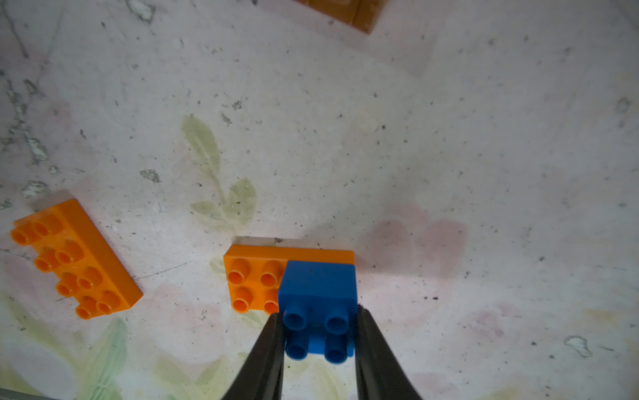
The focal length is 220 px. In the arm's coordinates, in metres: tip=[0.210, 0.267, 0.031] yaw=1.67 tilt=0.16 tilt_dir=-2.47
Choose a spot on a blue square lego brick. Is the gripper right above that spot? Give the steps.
Blue square lego brick: at (318, 294)
Going straight down, the gripper lands at: (317, 323)
Error right in the image ≈ 0.000 m
Error up in the image ≈ 0.017 m
Image right, in the arm's axes = (cos(yaw), sin(yaw)) = (cos(1.67), sin(1.67)) = (-0.099, 0.995)
Image up, in the arm's axes = (-sin(yaw), cos(yaw)) = (-0.995, -0.099)
Move = error right × image right + error up × image up = 0.000 × (-0.099, 0.995) + 0.017 × (-0.995, -0.099) = (-0.017, -0.002) m
Goal = tip + move = (0.210, 0.267) + (-0.017, -0.002) = (0.193, 0.265) m
Distance to move = √((-0.017)² + (-0.002)²) = 0.017 m
Lined up (within 0.02 m)? 0.017 < 0.02, so yes
